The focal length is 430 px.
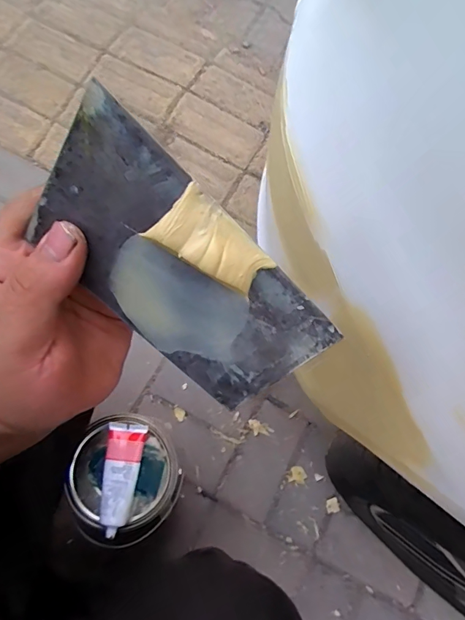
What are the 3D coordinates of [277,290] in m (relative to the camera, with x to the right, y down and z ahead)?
(0.019, -0.008, 0.185)

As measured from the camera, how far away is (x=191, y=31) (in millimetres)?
1004

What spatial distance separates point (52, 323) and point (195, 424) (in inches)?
24.37

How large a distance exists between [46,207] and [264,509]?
695mm

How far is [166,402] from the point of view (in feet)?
2.574

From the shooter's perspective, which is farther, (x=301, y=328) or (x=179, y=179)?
(x=301, y=328)

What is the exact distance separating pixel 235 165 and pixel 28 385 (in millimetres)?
796

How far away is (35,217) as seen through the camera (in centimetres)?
18.5

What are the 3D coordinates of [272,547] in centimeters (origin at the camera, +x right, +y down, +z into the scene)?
(6.9, 41.0, 72.2)

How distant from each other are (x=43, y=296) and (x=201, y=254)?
6.8 cm

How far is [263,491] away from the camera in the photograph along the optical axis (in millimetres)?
750

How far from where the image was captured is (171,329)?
206 mm

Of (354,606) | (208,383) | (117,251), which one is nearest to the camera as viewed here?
(117,251)

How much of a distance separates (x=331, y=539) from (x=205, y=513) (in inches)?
8.99

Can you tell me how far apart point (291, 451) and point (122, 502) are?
32.7cm

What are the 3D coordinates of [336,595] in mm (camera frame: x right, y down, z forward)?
(179, 492, 713)

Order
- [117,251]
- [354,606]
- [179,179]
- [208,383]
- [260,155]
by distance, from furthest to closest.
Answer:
1. [260,155]
2. [354,606]
3. [208,383]
4. [117,251]
5. [179,179]

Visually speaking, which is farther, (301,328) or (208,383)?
(208,383)

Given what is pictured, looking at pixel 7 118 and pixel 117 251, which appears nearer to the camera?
pixel 117 251

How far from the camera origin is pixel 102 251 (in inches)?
7.47

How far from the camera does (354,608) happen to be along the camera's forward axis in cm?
71.0

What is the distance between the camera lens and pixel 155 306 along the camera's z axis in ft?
0.660

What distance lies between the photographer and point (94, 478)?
1.948 ft
